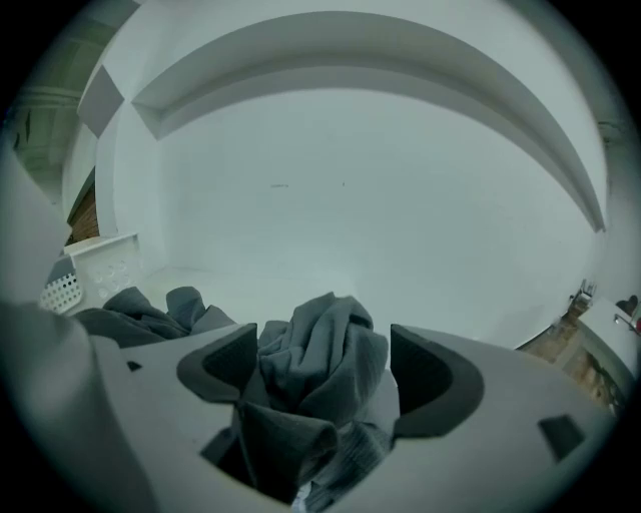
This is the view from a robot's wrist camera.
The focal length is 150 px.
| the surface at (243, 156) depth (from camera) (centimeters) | 36.5 |
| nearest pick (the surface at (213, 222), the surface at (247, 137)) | surface at (247, 137) |
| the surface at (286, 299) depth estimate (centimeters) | 46.4 |
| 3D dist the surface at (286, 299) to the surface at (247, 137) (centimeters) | 50.2 |
